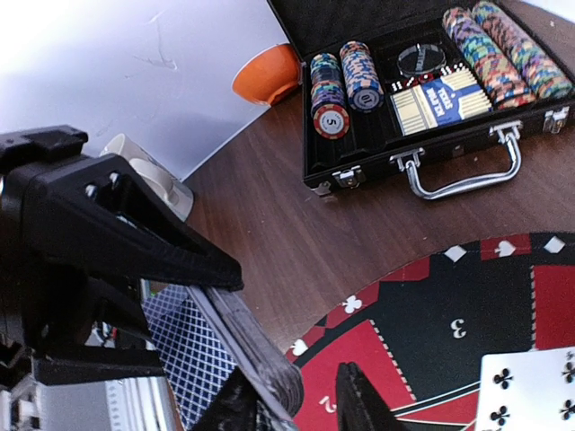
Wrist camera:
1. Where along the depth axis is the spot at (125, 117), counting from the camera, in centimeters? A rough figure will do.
43 cm.
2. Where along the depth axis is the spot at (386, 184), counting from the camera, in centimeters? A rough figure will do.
28 cm.
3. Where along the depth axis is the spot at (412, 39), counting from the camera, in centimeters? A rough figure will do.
33 cm.
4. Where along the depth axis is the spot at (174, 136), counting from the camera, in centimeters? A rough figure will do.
49 cm.
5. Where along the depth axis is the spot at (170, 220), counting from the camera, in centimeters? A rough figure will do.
12 cm.
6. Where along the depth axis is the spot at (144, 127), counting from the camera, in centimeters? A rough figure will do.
46 cm.
